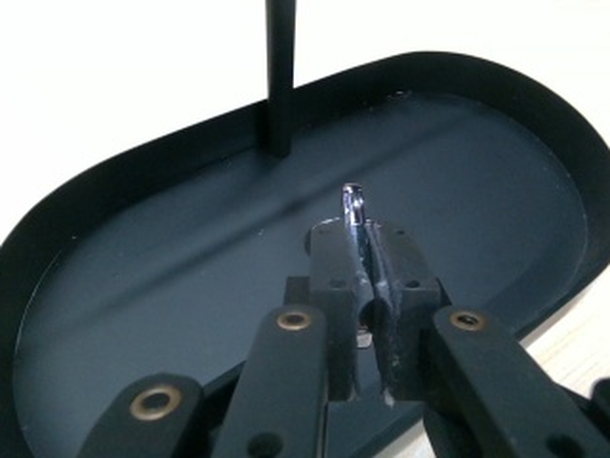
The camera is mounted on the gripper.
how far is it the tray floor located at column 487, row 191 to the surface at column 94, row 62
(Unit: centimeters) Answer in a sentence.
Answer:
The distance from the tray floor located at column 487, row 191 to the surface at column 94, row 62 is 24.2 centimeters.
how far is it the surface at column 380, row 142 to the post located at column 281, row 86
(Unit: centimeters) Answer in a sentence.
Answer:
The distance from the surface at column 380, row 142 to the post located at column 281, row 86 is 7.4 centimeters.
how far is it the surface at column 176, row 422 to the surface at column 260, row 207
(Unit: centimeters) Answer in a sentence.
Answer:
The distance from the surface at column 176, row 422 to the surface at column 260, row 207 is 15.7 centimeters.
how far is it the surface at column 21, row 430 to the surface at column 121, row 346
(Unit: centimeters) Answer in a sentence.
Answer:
The distance from the surface at column 21, row 430 to the surface at column 121, row 346 is 4.1 centimeters.
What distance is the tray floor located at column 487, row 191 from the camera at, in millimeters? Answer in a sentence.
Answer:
Relative to the camera, the tray floor located at column 487, row 191 sits at a depth of 224 millimeters.
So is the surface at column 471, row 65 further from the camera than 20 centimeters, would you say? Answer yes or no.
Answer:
Yes.
